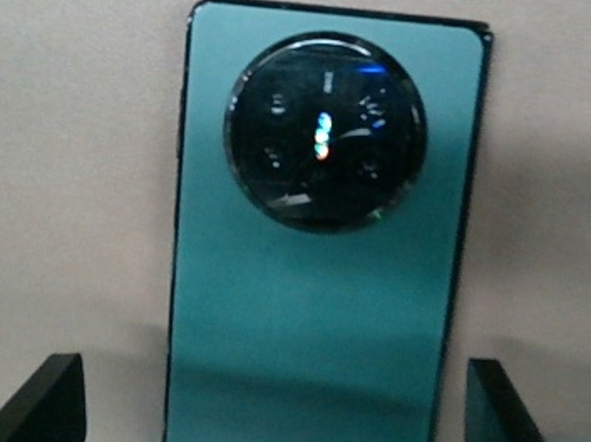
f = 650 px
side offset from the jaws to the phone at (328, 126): Right 1.2 cm
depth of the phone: 14.9 cm
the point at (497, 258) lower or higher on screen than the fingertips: Higher
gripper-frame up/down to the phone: Up 6.4 cm
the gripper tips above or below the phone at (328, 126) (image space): Below
